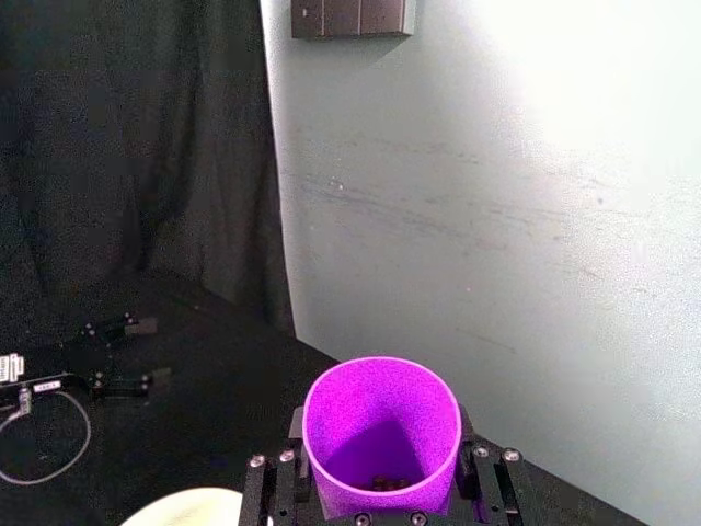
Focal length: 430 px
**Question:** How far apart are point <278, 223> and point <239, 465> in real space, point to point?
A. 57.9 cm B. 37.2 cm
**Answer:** A

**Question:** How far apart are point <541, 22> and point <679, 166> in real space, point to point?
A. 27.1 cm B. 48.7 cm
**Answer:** A

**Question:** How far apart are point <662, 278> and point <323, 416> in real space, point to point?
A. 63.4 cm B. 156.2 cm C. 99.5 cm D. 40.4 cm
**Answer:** A

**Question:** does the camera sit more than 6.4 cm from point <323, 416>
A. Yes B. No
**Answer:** A

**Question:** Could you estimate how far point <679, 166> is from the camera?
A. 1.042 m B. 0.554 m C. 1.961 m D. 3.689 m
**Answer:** B

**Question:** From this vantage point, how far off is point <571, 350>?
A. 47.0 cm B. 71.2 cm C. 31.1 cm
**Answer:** B

